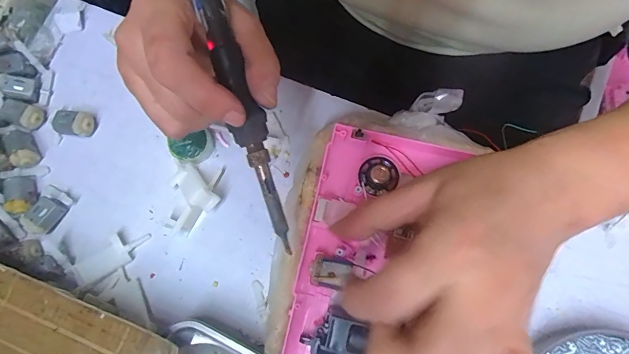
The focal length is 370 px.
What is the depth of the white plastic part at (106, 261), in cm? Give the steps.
Edge pixels: (74, 275), (150, 234)
Real size ≈ 6.5 cm
Size in the image = √((150 - 74)² + (275 - 234)²) = 86 px
Distance from the camera = focal length × real size / size in the image = 370 × 6.5 / 86 = 28.0 cm
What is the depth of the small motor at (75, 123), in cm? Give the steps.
Edge pixels: (52, 120), (97, 126)
Real size ≈ 3.8 cm
Size in the image = √((97 - 52)² + (126 - 120)²) = 45 px
Distance from the camera = focal length × real size / size in the image = 370 × 3.8 / 45 = 31.2 cm
